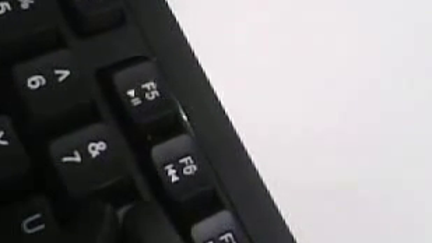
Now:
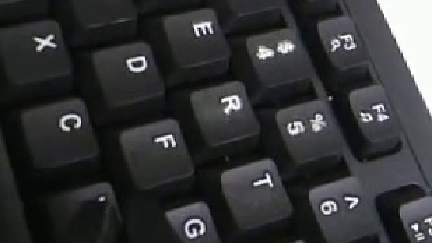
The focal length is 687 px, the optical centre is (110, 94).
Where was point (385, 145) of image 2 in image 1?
[104, 20]
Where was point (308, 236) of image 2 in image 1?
[15, 110]
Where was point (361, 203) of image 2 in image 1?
[73, 75]
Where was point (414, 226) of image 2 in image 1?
[130, 92]
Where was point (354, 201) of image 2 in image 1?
[64, 74]
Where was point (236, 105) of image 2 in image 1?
out of view
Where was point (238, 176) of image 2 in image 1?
out of view
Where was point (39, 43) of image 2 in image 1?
out of view
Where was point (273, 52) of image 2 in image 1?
out of view
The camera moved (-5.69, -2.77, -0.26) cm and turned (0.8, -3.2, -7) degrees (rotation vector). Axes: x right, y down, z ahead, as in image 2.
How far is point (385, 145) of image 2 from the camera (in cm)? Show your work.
Same point in image 1: (104, 20)
Lens distortion: small
Without the rotation = (104, 20) rotated by (-0.8, 3.2, 7) degrees = (151, 32)
Shift in x = 151 − 385 = -234 px
Pixels from centre = 151 − 110 = 41 px
Depth = (focal length × move right − pixels from centre × move ahead) / shift = (687 × (-5.69) − 41 × (-0.26)) / (-234) = (-3909.03 − (-10.66)) / (-234) = -3898.37 / (-234) = 16.7 cm
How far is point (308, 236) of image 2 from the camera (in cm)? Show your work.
Same point in image 1: (15, 110)
Lens distortion: small
Without the rotation = (15, 110) rotated by (-0.8, 3.2, 7) degrees = (52, 110)
Shift in x = 52 − 308 = -256 px
Pixels from centre = 52 − 110 = -58 px
Depth = (focal length × move right − pixels from centre × move ahead) / shift = (687 × (-5.69) − (-58) × (-0.26)) / (-256) = (-3909.03 − 15.08) / (-256) = -3924.11 / (-256) = 15.3 cm
